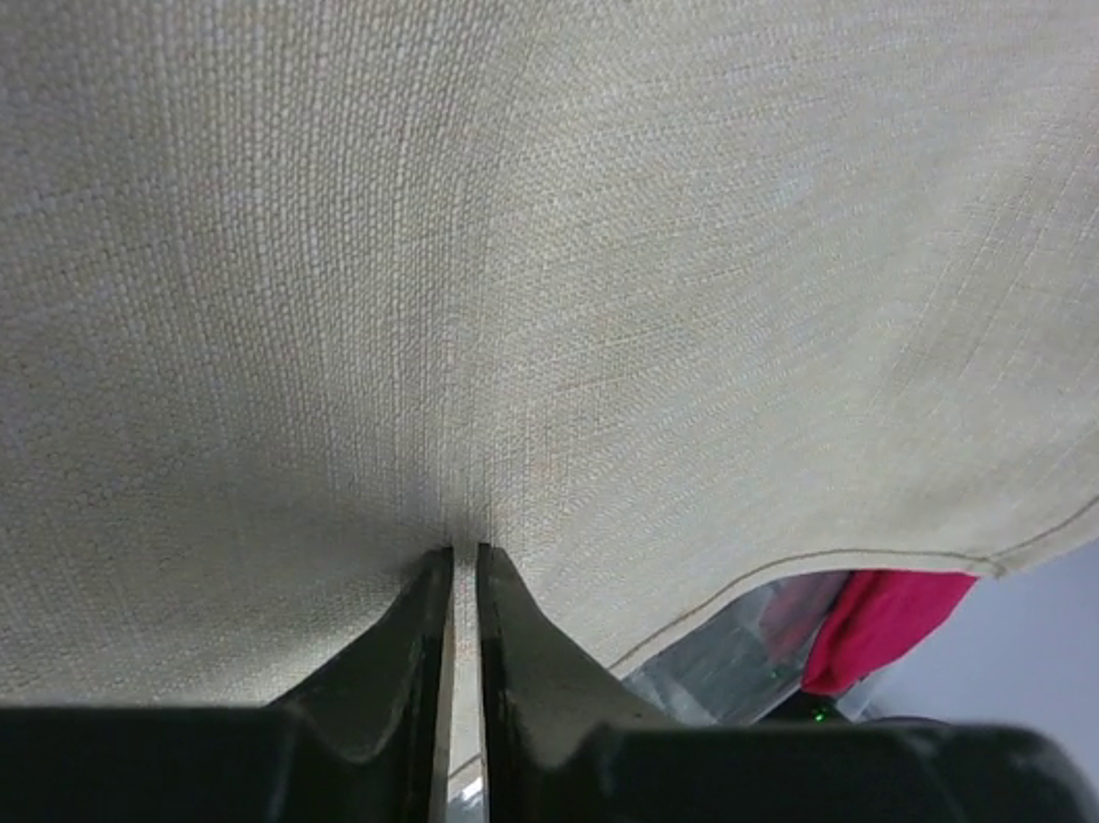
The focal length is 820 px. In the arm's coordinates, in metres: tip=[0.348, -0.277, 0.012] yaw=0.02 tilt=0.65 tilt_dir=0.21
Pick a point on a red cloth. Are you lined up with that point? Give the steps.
Red cloth: at (886, 610)
Going straight down, the gripper lands at: (460, 562)
Gap right in the image ~ 0.250 m
Gap up in the image ~ -0.214 m
Image right, in the arm's axes = (cos(yaw), sin(yaw)) = (cos(0.02), sin(0.02)) = (1.000, 0.020)
Image up, in the arm's axes = (-sin(yaw), cos(yaw)) = (-0.020, 1.000)
Move = gap right * image right + gap up * image up = 0.250 * (1.000, 0.020) + (-0.214) * (-0.020, 1.000) = (0.254, -0.209) m
New position = tip + move = (0.348, -0.277) + (0.254, -0.209) = (0.602, -0.486) m
Length of the move = sqrt(0.254**2 + (-0.209)**2) = 0.329 m
Lined up (within 0.02 m)? 0.329 >= 0.02, so no
